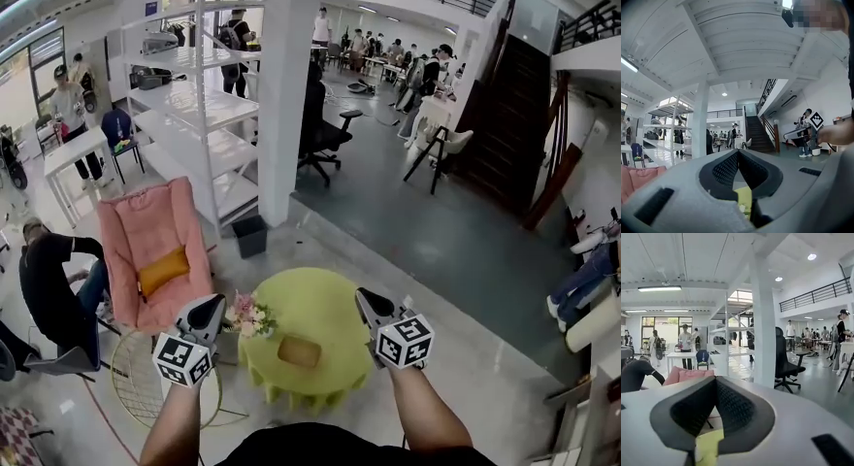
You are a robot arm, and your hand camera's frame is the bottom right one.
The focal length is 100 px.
Prompt: Find the depth of the spot at pixel x=638, y=302. Report lengths in meters. Leave out the unit.
Response: 2.89

Prompt: Tell which is farther away: the spot at pixel x=657, y=282 or the spot at pixel x=726, y=374.
Response: spot at pixel x=657, y=282

Prompt: What's the camera depth reading for the spot at pixel x=758, y=242? Report lengths in meters. Leave out the unit.
Response: 1.09

Prompt: Estimate how far from the lens the spot at pixel x=650, y=253 is. Report lengths in meters. Leave out the unit.
Response: 0.92

Prompt: From the camera, how far is the spot at pixel x=718, y=253? Report lengths in meters. Leave out the unit.
Response: 1.38

Prompt: How far are the spot at pixel x=726, y=374 and the spot at pixel x=650, y=253 from each other? Report lengths in meters. Leave out the unit.
Response: 2.61

Prompt: Between the spot at pixel x=743, y=341 and the spot at pixel x=657, y=282, what's the distance? Report lengths in meters. Leave out the unit.
Response: 4.91

Prompt: Camera-to-spot at pixel x=743, y=341 range? Report lengths in meters. Leave out the unit.
Response: 5.90

